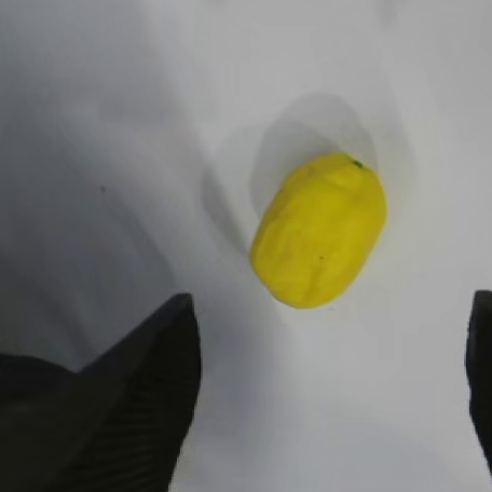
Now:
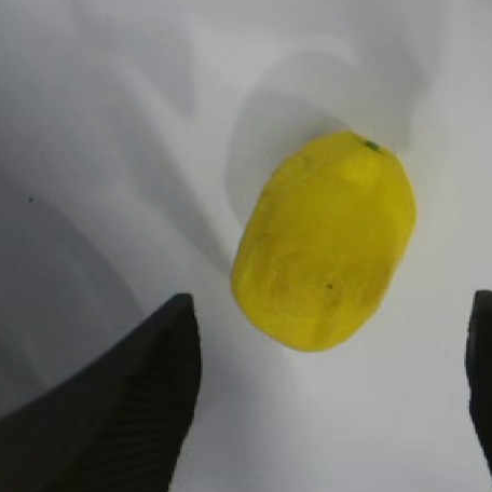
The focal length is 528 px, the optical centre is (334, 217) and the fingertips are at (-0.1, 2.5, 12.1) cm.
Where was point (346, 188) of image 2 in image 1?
[337, 191]
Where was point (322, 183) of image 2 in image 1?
[320, 186]
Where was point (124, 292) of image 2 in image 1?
[163, 267]
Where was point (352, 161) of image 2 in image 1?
[342, 173]
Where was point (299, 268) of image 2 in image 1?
[299, 243]
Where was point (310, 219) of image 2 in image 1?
[310, 209]
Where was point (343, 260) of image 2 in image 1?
[332, 240]
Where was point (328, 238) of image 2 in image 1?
[322, 223]
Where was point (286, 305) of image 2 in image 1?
[288, 269]
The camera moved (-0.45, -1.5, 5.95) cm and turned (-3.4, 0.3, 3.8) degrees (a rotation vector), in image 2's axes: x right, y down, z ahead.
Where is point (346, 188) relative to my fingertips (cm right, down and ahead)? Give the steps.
Same point in image 1: (337, 191)
Lens distortion: small
Corrected for the turn = (337, 191) rotated by (3.4, -0.3, -3.8) degrees = (331, 159)
Disparity in y = 159 - 188 = -29 px
Pixels from centre = 159 - 217 = -58 px
Depth = (focal length * move down - pixels from centre * move ahead) / disparity = (528 * (-1.5) - (-58) * 5.95) / (-29) = (-792 - (-345.1)) / (-29) = -446.9 / (-29) = 15.4 cm
Right of the camera = (x - centre x) * depth / focal length = (346 - 334) * 15.4 / 528 = 0.4 cm
Down from the camera = (y - centre y) * depth / focal length = (188 - 217) * 15.4 / 528 = -0.8 cm
Offset = (right, down, depth) - fingertips = (0.4, -0.8, 15.4) - (-0.1, 2.5, 12.1) = (0.5, -3.3, 3.3) cm
Between the fingers? no
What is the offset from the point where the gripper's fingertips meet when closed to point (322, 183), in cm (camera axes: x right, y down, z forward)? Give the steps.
Same point in image 1: (320, 186)
Lens distortion: small, but the point shifts too little to triangulate reliably
Estimated depth ~ 14.7 cm
Right of the camera = (x - centre x) * depth / focal length = (322 - 334) * 14.7 / 528 = -0.3 cm
Down from the camera = (y - centre y) * depth / focal length = (183 - 217) * 14.7 / 528 = -0.9 cm
Offset = (right, down, depth) - fingertips = (-0.3, -0.9, 14.7) - (-0.1, 2.5, 12.1) = (-0.2, -3.4, 2.6) cm
Between the fingers? no
